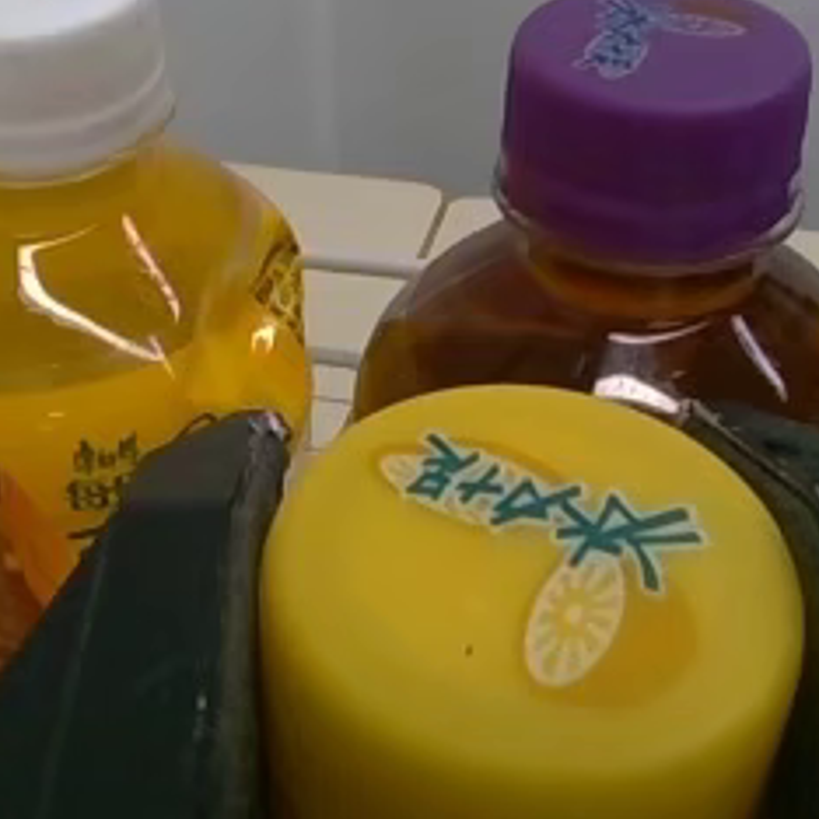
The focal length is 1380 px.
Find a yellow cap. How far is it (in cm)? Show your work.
Position in the image: (537, 610)
Edges: (264, 686), (792, 686)
Span in pixels = 792 - 264 = 528 px
True span ≈ 2.7 cm
Depth = focal length * true span / span in pixels = 1380 * 2.7 / 528 = 7.1 cm
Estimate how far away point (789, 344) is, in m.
0.14
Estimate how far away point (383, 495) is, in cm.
7.8
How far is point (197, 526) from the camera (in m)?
0.08
